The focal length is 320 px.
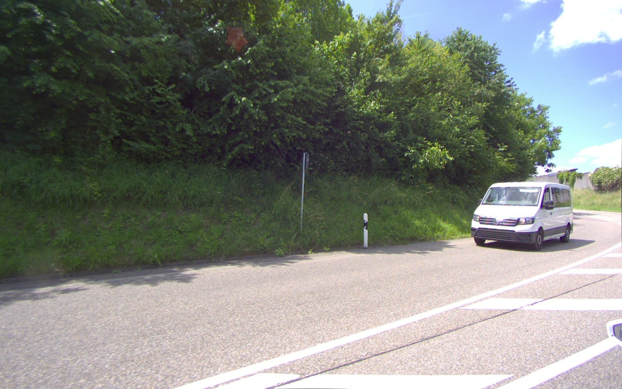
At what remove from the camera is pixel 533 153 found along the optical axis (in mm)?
32570

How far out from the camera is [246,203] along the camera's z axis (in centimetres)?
1013

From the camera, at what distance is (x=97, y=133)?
8609mm

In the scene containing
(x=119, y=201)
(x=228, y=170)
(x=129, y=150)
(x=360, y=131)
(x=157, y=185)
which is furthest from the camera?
(x=360, y=131)

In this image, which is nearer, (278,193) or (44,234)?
(44,234)

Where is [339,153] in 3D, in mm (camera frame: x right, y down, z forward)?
(1151, -1857, 14373)

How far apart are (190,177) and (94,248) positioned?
3.35 meters

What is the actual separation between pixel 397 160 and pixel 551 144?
33590 millimetres

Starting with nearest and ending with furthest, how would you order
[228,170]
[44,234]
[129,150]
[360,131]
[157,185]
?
[44,234]
[157,185]
[129,150]
[228,170]
[360,131]

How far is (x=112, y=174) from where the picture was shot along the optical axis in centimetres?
816

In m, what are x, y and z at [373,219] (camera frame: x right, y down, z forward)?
(2.34, 0.85, 12.44)

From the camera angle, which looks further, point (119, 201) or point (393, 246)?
point (393, 246)

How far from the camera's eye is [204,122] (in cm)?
1034

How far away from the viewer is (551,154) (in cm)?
4019

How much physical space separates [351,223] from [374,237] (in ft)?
3.06

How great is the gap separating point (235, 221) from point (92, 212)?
11.3ft

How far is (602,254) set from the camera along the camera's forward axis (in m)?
9.36

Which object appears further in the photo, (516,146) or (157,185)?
(516,146)

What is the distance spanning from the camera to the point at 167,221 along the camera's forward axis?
812 centimetres

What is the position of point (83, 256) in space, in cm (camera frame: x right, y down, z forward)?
(-466, 116, 648)

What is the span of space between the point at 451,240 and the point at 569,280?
6.16 m

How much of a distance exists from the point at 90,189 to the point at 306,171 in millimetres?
6662

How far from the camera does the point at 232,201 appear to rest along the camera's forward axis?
389 inches
